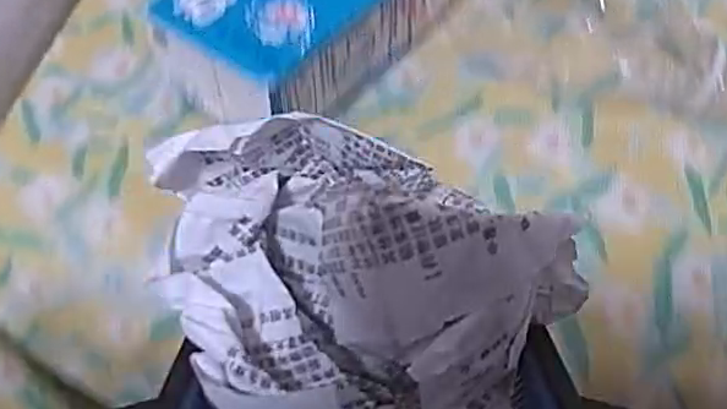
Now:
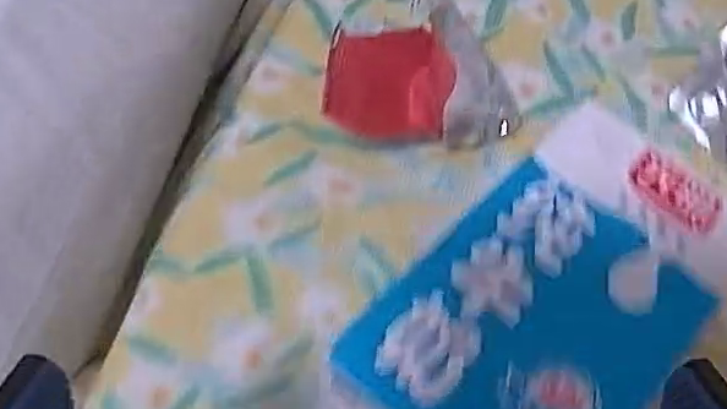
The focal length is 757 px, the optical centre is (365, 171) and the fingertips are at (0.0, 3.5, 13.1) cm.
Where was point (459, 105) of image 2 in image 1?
out of view
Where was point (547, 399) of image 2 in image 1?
[277, 15]
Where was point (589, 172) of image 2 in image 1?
out of view
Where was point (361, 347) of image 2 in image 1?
[165, 3]
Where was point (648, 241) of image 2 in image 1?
out of view
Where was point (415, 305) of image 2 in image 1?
out of view
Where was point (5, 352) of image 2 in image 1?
out of view
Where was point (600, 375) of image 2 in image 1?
[314, 4]
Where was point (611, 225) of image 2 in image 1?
out of view
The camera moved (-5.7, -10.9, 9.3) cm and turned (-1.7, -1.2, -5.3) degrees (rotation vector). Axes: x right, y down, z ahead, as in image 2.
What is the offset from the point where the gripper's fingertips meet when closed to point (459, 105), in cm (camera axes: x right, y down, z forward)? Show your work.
Same point in image 1: out of view, so can't triangulate
Depth by eye: about 21.6 cm
Right of the camera = (x - centre x) * depth / focal length = (459 - 365) * 21.6 / 757 = 2.7 cm
Down from the camera = (y - centre y) * depth / focal length = (105 - 171) * 21.6 / 757 = -1.9 cm
From the fingertips = (right, down, depth) - fingertips = (2.7, -1.9, 21.6) - (0.0, 3.5, 13.1) = (2.7, -5.4, 8.5) cm
Is that point where the fingertips would close? no
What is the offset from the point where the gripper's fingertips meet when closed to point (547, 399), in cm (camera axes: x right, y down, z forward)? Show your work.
Same point in image 1: (277, 15)
Lens distortion: large, but it mostly cancels out here
With the camera's turn undone = (277, 15) rotated by (1.7, 1.2, 5.3) degrees = (308, -15)
Disparity in y = -15 - 399 = -414 px
Pixels from centre = -15 - 171 = -186 px
Depth = (focal length * move down - pixels from centre * move ahead) / disparity = (757 * (-10.9) - (-186) * 9.3) / (-414) = (-8251.3 - (-1729.8)) / (-414) = -6521.5 / (-414) = 15.8 cm
Right of the camera: about 4.0 cm
Down from the camera: about 5.0 cm
From the fingertips = (right, down, depth) - fingertips = (4.0, 5.0, 15.8) - (0.0, 3.5, 13.1) = (4.0, 1.5, 2.7) cm
Is that point where the fingertips would close? no
